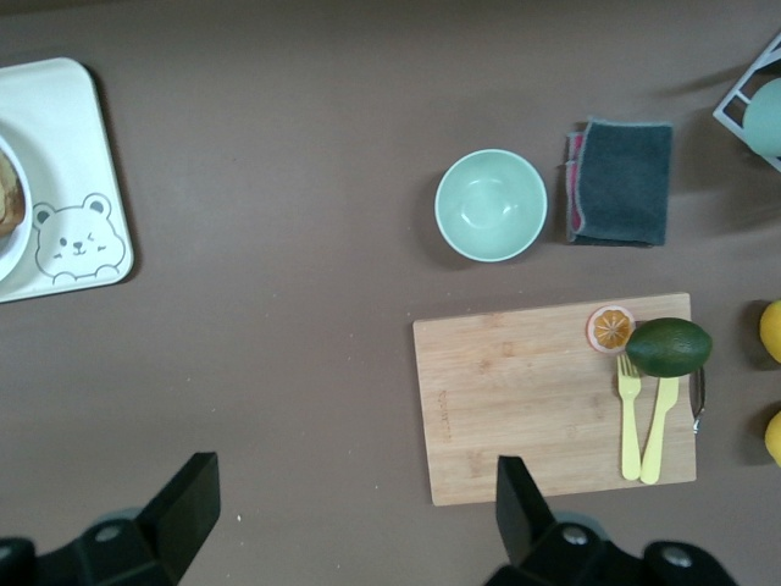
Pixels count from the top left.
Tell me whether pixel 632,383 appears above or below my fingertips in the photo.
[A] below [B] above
B
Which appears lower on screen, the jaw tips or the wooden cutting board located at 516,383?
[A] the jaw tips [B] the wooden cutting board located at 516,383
A
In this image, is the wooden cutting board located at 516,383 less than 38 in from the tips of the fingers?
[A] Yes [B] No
A
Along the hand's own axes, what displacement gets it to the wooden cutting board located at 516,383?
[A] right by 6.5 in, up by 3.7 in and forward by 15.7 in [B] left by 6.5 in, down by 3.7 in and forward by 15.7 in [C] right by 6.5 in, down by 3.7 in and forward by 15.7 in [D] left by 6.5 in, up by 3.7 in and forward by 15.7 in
C
